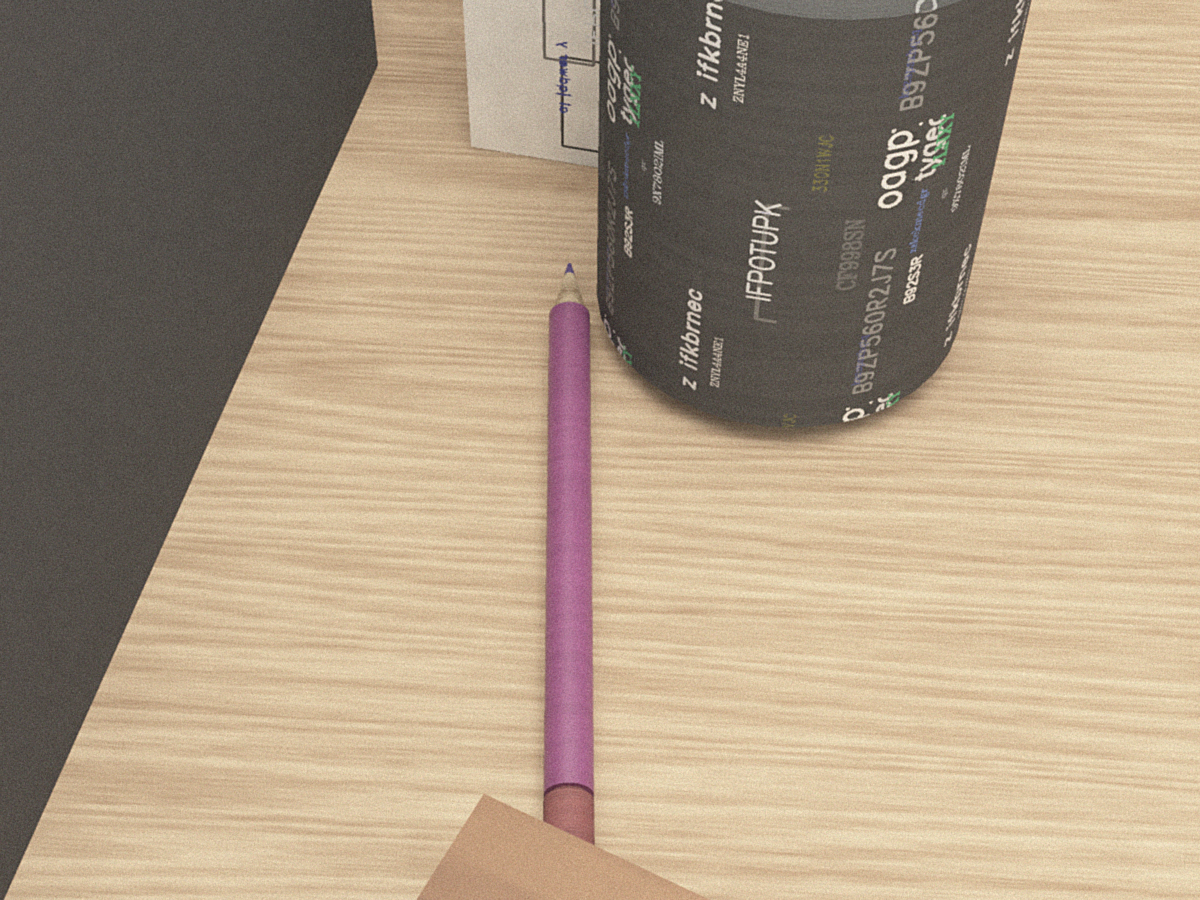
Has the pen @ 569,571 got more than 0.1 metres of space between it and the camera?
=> yes
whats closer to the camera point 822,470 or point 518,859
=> point 518,859
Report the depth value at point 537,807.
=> ~0.290 metres
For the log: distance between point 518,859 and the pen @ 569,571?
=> ~0.080 metres
